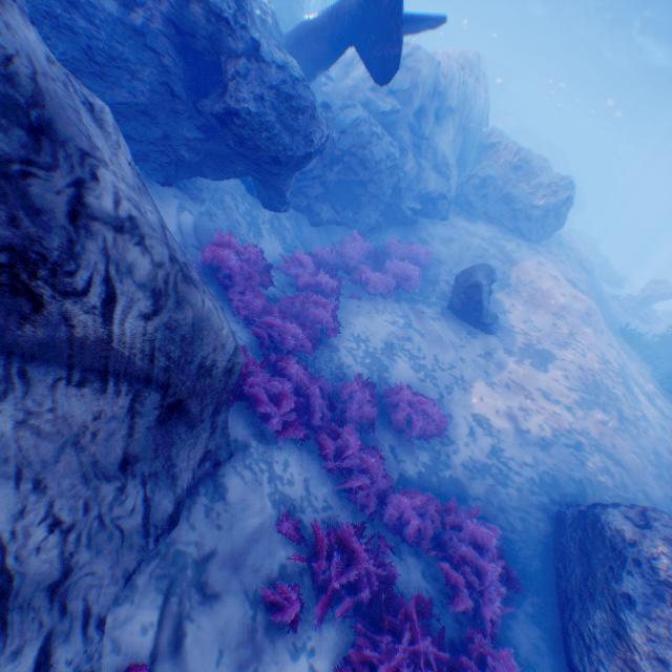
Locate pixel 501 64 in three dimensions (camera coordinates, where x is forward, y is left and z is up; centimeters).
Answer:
(4888, -2406, 3948)

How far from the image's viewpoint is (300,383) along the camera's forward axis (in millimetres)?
6617

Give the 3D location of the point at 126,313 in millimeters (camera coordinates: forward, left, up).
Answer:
(2432, 1516, 163)

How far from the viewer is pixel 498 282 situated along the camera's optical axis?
1223cm

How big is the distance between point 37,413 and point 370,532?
509 cm

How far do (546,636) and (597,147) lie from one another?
91716 mm

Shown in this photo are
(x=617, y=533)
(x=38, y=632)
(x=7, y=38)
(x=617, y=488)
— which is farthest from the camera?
(x=617, y=488)

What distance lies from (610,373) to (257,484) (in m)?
11.0

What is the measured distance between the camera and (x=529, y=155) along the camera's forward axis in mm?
15992

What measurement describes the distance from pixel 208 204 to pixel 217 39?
343 cm

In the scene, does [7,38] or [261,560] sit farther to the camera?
[261,560]

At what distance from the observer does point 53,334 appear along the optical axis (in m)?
2.20

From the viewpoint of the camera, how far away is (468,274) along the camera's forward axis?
10180 millimetres

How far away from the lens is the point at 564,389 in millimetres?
9312

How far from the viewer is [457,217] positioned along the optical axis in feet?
47.6

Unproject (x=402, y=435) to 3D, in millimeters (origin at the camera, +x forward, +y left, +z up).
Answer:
(7777, -1543, -2297)

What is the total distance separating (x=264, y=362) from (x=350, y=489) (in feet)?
9.22

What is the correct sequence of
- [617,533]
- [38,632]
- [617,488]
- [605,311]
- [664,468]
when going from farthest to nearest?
[605,311] > [664,468] > [617,488] > [617,533] > [38,632]

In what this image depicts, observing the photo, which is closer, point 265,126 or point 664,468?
point 265,126

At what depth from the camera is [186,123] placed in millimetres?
6512

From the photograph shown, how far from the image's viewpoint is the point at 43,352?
2.29 m

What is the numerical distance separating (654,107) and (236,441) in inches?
1908

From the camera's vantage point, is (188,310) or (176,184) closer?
(188,310)
